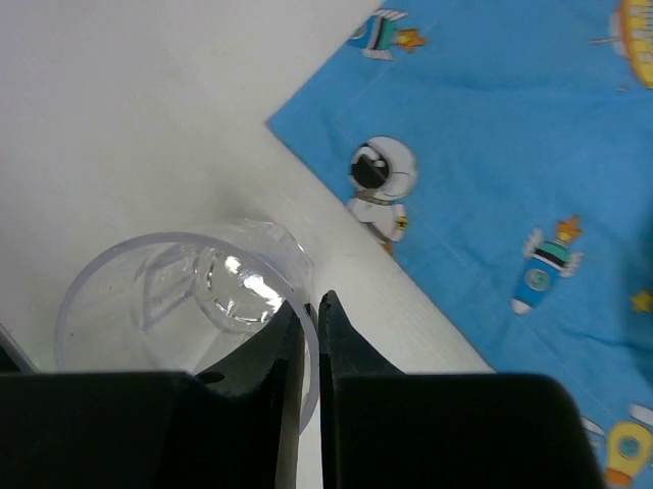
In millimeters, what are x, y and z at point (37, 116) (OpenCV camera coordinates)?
(-183, -82, 250)

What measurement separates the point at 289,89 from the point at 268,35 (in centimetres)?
3.2

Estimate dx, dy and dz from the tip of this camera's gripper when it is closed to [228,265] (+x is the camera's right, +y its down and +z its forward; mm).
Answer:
(-50, -9, 73)

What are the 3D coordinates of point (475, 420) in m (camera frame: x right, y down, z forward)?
(0.011, 0.013, 0.031)

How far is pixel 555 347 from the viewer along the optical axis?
21.4cm

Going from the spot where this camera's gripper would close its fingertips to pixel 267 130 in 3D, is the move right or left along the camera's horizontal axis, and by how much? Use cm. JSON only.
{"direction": "left", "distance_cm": 2.9}

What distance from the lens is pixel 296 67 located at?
0.224 m

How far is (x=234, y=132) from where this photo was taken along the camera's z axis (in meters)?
0.232

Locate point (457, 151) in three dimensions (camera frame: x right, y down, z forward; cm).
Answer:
(6.8, -5.1, 21.3)

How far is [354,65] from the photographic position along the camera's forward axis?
21.8cm

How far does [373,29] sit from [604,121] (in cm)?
12.8

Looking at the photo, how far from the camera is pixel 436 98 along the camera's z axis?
21.3 centimetres

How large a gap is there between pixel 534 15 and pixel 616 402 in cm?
20.6

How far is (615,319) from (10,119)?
37.4 cm

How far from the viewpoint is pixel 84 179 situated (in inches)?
9.80

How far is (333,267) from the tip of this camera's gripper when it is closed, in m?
0.082

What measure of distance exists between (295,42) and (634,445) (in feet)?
0.935

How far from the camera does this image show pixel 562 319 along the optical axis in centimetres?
21.2

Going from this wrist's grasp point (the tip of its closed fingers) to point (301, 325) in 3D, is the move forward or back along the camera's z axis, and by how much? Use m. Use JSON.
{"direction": "back", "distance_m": 0.039}

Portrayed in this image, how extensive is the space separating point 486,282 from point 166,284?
0.559ft

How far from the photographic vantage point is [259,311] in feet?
0.740

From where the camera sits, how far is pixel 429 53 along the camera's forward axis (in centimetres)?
21.2
